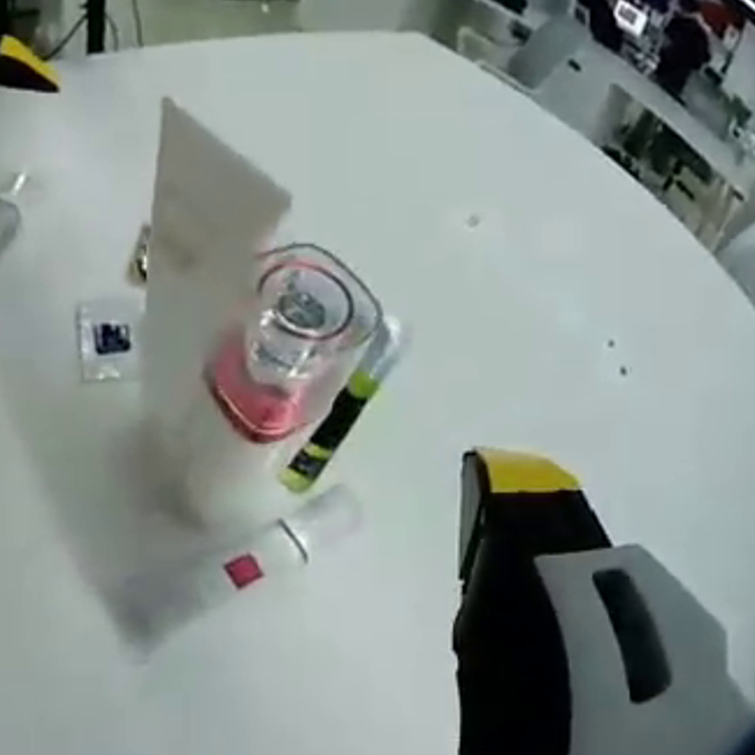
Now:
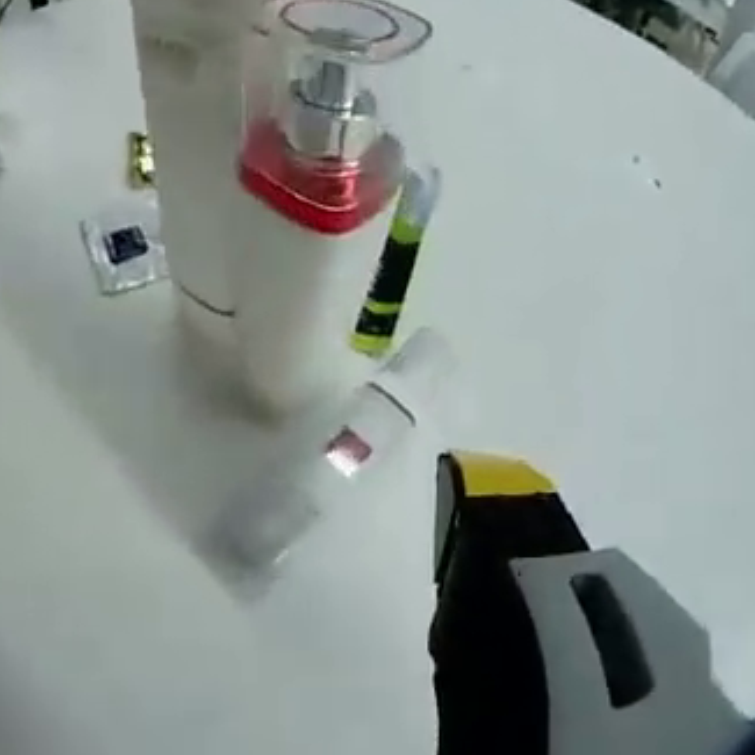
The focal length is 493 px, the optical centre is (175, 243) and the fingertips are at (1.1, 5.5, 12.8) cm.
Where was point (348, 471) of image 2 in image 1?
[239, 586]
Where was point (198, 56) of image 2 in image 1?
[198, 264]
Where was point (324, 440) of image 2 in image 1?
[227, 558]
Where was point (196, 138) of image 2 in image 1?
[181, 317]
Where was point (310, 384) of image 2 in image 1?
[230, 510]
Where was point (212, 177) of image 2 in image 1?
[186, 350]
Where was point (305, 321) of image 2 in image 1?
[228, 478]
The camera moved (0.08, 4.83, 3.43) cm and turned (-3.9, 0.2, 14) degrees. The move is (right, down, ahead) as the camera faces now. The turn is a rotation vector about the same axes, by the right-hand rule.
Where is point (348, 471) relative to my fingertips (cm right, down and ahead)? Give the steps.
Match in image 1: (239, 586)
Lens distortion: too large to triangulate
Depth ≈ 15.6 cm
Right of the camera ≈ 6.2 cm
Down from the camera ≈ 8.2 cm
From the fingertips = (right, down, depth) - fingertips = (6.2, 8.2, 15.6) - (1.1, 5.5, 12.8) = (5.1, 2.7, 2.8) cm
Between the fingers? no
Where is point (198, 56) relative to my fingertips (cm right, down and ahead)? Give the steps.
Match in image 1: (198, 264)
Lens distortion: small
Without the rotation = (198, 264) rotated by (3.9, -0.2, -14) degrees = (197, 225)
Disparity in y = 225 - 56 = 169 px
Pixels from centre = 225 - 243 = -18 px
Depth = (focal length * move down - pixels from centre * move ahead) / disparity = (493 * 4.83 - (-18) * 3.43) / 169 = (2381.19 - (-61.74)) / 169 = 2442.93 / 169 = 14.5 cm
Right of the camera ≈ 0.7 cm
Down from the camera ≈ -5.7 cm
From the fingertips = (right, down, depth) - fingertips = (0.7, -5.7, 14.5) - (1.1, 5.5, 12.8) = (-0.4, -11.2, 1.7) cm
Between the fingers? no
